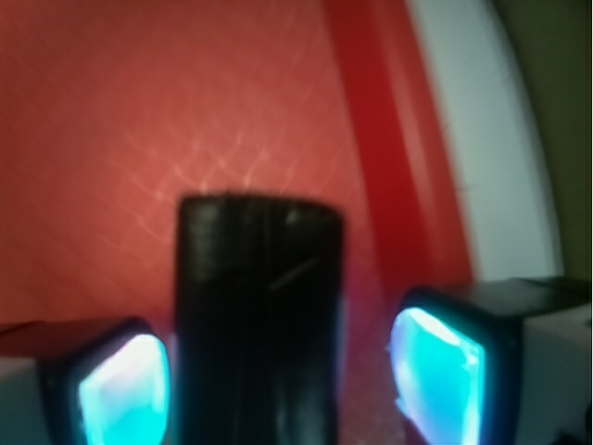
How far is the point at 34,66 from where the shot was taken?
0.287ft

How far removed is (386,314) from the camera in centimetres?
9.2

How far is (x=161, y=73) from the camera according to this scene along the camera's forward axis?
93 mm

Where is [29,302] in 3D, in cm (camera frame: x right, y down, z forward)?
(-7.6, 2.3, 8.5)

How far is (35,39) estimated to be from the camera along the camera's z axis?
8.8 cm

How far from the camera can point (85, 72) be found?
3.53 inches

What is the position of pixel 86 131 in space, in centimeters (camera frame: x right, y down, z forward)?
(-5.9, -2.9, 8.9)

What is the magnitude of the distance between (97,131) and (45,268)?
4.4 cm

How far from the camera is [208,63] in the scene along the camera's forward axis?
0.095 metres

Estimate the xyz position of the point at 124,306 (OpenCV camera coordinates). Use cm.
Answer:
(-4.7, 2.4, 8.9)

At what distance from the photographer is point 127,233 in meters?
0.090

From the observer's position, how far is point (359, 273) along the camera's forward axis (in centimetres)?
9.3

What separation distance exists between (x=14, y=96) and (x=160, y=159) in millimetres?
51

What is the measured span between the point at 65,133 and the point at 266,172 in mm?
62

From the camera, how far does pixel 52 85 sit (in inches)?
3.47

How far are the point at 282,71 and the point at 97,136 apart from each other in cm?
6.1

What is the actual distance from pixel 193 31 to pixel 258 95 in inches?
1.15

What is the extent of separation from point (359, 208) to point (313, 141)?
0.085ft
